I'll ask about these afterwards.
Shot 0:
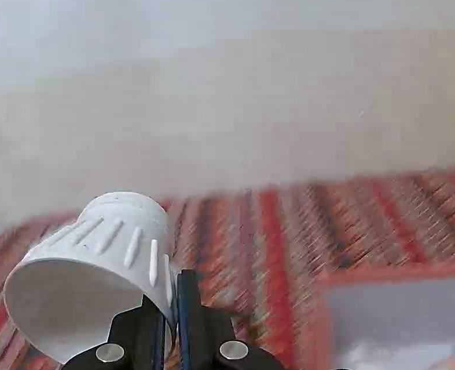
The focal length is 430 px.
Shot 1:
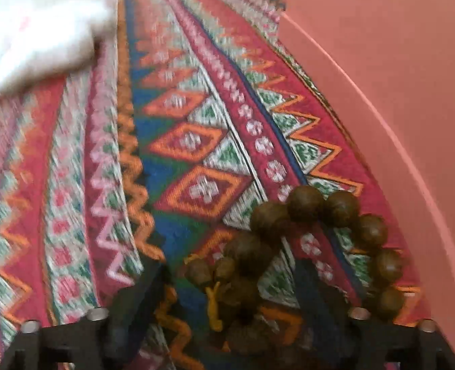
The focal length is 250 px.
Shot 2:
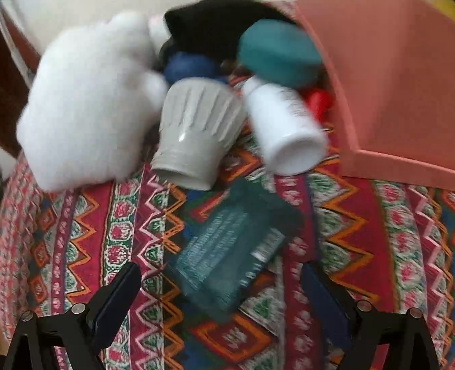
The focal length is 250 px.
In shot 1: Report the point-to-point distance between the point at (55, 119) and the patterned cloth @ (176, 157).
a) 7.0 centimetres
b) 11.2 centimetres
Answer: b
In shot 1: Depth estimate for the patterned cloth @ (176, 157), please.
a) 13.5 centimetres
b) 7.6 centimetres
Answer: a
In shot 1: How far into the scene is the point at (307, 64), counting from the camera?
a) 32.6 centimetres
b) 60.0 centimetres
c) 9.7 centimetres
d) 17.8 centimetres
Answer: d
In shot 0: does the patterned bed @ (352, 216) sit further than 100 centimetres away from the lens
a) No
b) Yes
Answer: a
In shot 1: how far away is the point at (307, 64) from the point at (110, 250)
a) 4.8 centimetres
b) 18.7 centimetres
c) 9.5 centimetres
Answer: b
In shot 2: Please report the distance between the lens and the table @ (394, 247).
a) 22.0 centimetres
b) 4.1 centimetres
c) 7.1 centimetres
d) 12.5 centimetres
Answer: d
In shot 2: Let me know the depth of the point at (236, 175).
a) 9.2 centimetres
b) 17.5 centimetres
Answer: b
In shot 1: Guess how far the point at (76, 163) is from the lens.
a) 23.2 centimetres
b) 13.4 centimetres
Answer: b
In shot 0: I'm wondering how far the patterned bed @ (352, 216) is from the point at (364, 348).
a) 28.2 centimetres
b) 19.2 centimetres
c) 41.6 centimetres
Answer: a
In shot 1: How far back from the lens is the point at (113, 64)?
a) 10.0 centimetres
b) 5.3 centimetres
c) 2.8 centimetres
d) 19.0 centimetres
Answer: d
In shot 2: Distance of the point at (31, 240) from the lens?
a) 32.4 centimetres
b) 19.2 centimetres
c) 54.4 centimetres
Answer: b
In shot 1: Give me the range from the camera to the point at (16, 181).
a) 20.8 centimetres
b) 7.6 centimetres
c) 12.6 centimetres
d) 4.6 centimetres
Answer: c
